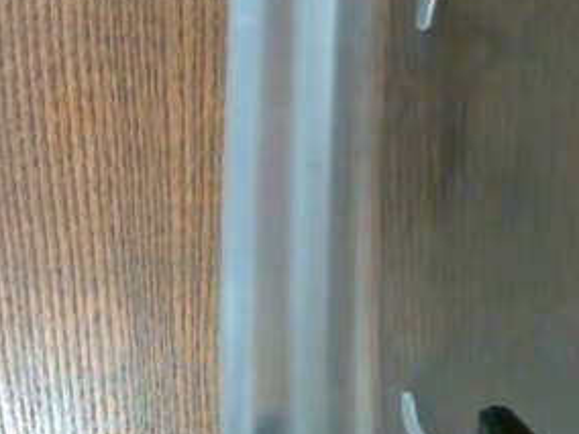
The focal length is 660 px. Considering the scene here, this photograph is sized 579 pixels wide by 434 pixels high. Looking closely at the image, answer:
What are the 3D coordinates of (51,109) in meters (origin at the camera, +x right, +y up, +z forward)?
(-0.051, 0.024, 0.155)

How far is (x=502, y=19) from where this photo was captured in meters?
0.14

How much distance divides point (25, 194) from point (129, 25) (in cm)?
4.6

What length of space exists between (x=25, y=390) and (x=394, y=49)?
0.408 ft

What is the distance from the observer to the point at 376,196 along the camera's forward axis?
0.15m

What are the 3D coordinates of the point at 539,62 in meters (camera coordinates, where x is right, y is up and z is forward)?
(0.055, 0.035, 0.140)

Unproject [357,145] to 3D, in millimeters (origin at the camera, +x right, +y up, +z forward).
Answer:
(16, 16, 150)

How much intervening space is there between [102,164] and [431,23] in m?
0.08

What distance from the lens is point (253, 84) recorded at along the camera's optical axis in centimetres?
14.9

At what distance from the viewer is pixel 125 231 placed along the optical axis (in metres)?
0.16

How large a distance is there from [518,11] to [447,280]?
0.07 metres

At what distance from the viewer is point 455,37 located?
0.14 m

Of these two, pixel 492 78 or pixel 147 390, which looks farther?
pixel 147 390

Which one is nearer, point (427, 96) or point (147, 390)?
point (427, 96)

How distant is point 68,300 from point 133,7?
0.07 meters

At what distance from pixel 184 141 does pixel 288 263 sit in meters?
0.04

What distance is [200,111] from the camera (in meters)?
0.15

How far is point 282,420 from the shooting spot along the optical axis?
0.17 meters

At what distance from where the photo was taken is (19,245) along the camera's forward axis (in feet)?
0.54

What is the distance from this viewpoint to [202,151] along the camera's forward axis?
0.506ft

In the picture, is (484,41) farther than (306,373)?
No
